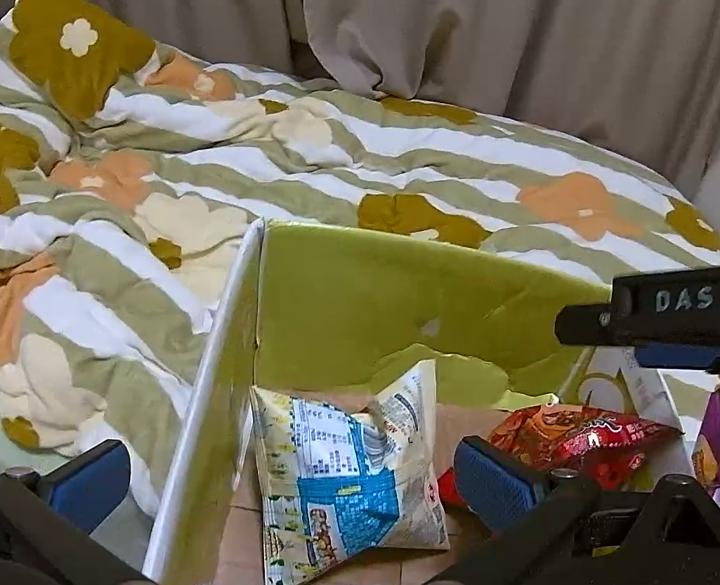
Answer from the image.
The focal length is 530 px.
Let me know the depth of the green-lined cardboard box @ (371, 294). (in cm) Estimated at 32.9 cm.
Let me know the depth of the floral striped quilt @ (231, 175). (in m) Looks like 0.869 m.
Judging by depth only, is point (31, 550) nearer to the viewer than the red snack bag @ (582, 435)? Yes
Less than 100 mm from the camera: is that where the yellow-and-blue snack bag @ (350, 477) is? No
